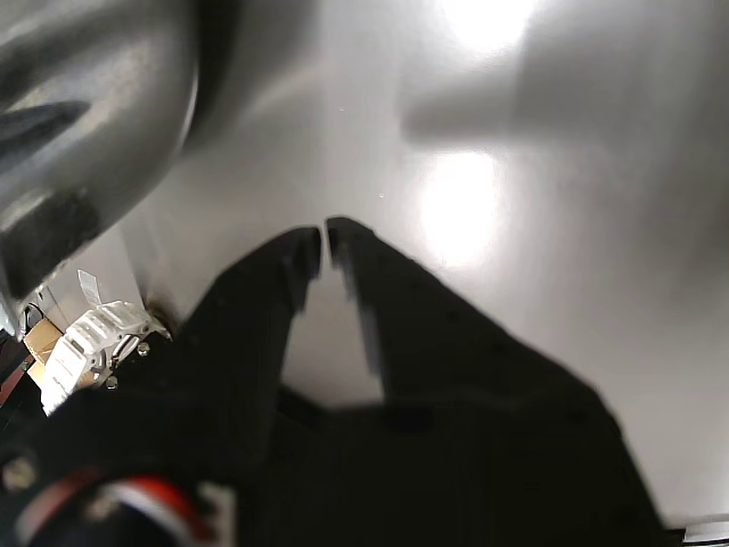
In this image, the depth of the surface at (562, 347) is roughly 151 millimeters.
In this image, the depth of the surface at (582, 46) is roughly 91 millimeters.
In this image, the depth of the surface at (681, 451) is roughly 147 millimeters.
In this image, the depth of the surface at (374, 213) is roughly 160 millimeters.
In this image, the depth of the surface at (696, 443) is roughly 140 millimeters.
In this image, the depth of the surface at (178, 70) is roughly 128 millimeters.
